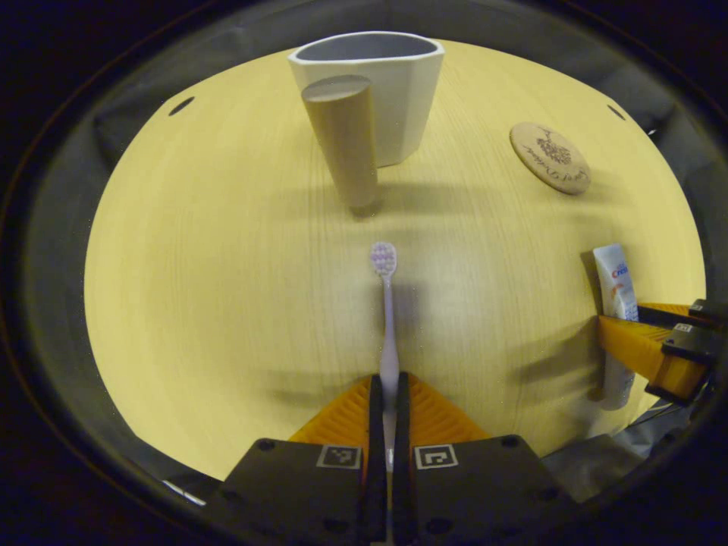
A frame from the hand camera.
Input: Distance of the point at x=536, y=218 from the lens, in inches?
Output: It's roughly 5.6 inches from the lens.
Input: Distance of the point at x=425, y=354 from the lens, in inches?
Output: It's roughly 5.5 inches from the lens.
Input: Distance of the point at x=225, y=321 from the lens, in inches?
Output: It's roughly 6.1 inches from the lens.
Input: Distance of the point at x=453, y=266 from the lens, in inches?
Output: It's roughly 5.7 inches from the lens.
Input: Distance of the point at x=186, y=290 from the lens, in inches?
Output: It's roughly 6.3 inches from the lens.
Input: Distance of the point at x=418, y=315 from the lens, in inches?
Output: It's roughly 5.7 inches from the lens.
